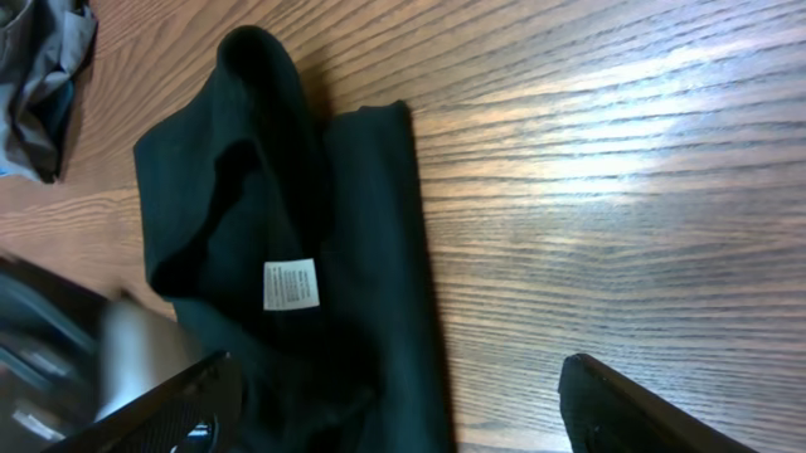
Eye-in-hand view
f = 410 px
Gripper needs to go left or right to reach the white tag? Left.
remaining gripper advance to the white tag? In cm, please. About 13.0 centimeters.
